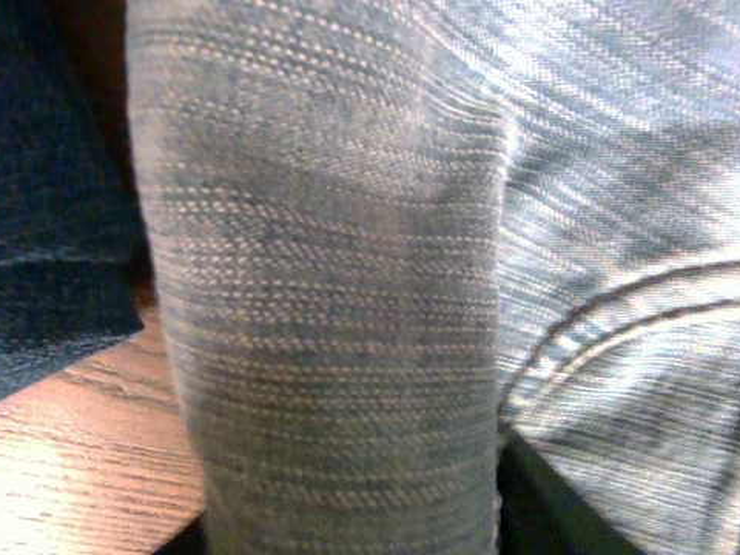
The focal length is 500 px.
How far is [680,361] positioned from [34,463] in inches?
5.83

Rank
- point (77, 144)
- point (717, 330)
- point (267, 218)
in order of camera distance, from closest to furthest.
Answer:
point (267, 218) → point (77, 144) → point (717, 330)

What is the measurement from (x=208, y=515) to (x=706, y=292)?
0.108 m

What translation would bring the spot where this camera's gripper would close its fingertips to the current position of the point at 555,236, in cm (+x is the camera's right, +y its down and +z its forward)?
(3.3, -4.2, 0.5)

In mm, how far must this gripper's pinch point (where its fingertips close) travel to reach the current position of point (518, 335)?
36

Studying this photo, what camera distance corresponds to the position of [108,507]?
0.117 metres

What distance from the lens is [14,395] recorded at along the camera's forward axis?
112 millimetres

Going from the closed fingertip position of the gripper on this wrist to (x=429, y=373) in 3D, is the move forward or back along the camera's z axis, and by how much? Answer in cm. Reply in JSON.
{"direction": "back", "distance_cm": 2.8}

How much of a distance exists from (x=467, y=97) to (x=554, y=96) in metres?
0.022

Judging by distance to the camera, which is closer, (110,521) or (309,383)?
(309,383)

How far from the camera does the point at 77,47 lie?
97 mm

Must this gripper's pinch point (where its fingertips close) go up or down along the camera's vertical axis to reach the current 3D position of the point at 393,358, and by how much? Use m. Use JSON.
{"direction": "up", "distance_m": 0.023}

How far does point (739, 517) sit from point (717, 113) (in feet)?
0.334

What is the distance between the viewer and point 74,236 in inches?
3.23

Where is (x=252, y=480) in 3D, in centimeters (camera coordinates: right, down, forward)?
(-1.4, 2.5, 6.2)

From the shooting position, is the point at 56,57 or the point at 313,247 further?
the point at 56,57

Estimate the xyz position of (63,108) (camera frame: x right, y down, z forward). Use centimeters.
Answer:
(-5.0, -2.8, 8.5)

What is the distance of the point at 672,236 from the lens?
0.340 feet

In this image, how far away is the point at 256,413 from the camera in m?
0.061

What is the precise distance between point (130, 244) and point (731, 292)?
12.6 cm

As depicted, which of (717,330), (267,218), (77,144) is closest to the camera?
(267,218)

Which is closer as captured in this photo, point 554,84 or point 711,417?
point 554,84

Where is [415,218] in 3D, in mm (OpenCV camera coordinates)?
(6, -8, 69)

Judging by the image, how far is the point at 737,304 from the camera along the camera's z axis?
0.354ft

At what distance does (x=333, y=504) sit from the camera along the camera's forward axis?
2.44 inches

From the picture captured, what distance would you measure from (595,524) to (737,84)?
0.092m

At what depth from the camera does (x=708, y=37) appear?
9.2 centimetres
